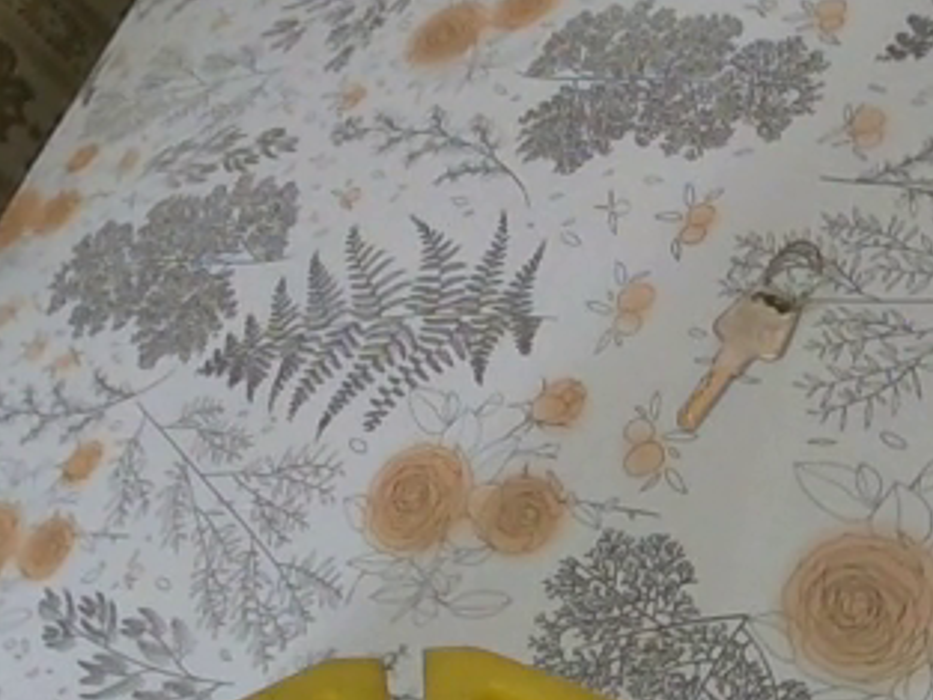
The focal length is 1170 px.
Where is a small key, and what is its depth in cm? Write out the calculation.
Pixel: (758, 323)
Opposite edges: (686, 399), (787, 298)
Apparent size = √((787 - 686)² + (399 - 298)²) = 143 px
Actual size ≈ 4.4 cm
Distance = focal length × actual size / apparent size = 1170 × 4.4 / 143 = 36.0 cm
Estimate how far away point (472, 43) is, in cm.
52.6
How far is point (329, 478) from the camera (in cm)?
41.7
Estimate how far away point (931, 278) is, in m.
0.337
